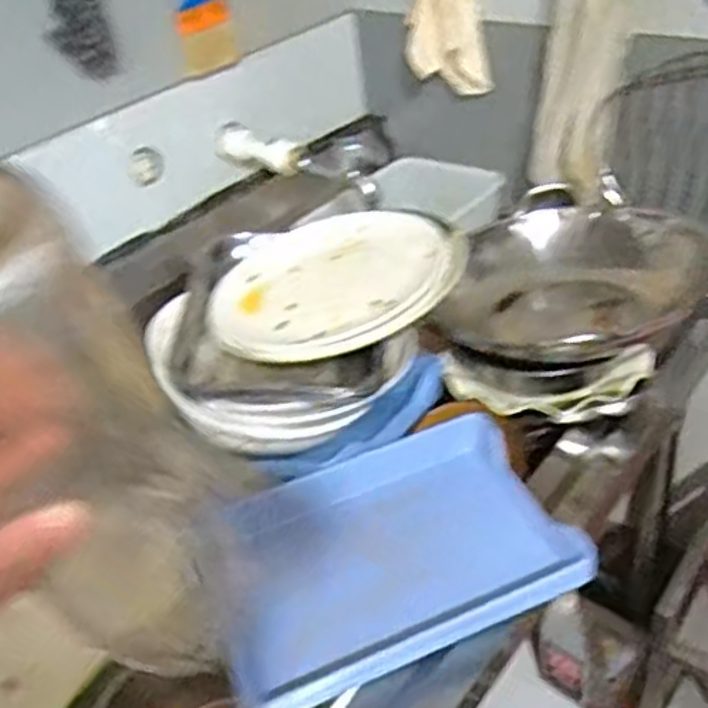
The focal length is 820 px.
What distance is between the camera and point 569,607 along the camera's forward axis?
139.6 centimetres

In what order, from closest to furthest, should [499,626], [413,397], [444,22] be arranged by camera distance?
[499,626] → [413,397] → [444,22]

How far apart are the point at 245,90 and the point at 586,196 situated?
20.21 inches

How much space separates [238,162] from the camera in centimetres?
116.8

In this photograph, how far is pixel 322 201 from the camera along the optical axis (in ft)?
3.98

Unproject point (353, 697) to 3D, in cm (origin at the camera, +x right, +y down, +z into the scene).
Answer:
(0.0, 25.9, 62.1)

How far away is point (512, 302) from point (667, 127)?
0.30 meters

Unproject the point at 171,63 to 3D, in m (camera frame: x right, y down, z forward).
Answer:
(-0.236, -0.377, 1.078)

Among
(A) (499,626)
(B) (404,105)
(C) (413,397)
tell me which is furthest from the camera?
(B) (404,105)

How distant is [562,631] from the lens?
141.4 centimetres

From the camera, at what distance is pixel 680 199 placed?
1.04m

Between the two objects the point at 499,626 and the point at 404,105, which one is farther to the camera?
the point at 404,105

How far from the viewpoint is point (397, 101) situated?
132.8cm

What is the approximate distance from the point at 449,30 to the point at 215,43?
32.4cm

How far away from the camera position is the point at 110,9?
97.9cm

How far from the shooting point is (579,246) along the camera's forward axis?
3.060 ft

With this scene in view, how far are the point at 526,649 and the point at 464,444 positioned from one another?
0.88m

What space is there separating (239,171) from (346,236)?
10.84 inches

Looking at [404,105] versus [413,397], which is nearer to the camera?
[413,397]

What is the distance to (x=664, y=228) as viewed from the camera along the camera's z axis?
0.88 m

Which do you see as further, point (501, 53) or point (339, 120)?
point (339, 120)

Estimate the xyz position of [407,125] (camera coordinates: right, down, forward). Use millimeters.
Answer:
(87, -370, 1335)

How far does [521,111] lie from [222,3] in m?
0.44
